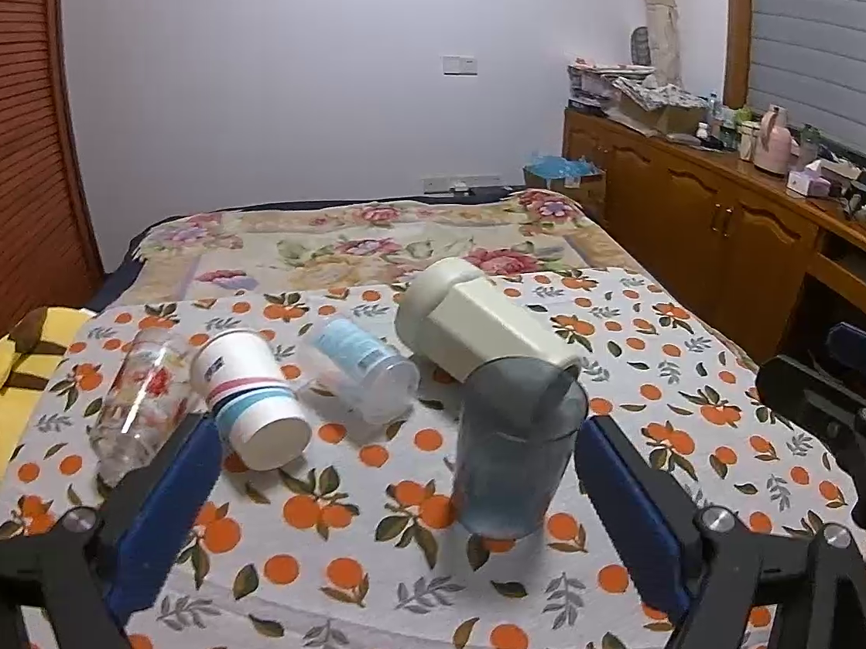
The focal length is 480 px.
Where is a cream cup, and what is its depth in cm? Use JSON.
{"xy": [482, 329], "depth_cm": 33.7}
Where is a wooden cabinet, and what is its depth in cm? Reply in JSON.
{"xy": [714, 224], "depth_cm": 138.9}
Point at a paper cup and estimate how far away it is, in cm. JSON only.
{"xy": [250, 398], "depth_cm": 28.8}
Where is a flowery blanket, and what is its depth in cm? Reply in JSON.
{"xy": [358, 240], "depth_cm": 130.0}
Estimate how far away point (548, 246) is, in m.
1.279
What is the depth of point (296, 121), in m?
2.063
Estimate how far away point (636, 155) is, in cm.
177.0
